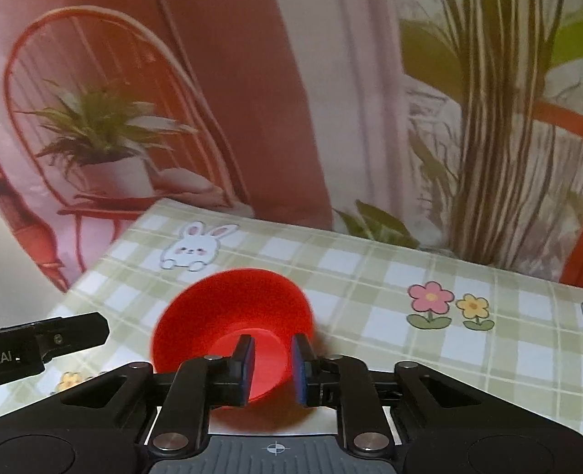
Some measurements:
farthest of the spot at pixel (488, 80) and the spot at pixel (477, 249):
the spot at pixel (477, 249)
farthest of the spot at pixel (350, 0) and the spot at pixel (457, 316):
the spot at pixel (457, 316)
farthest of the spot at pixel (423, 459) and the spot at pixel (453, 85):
the spot at pixel (453, 85)
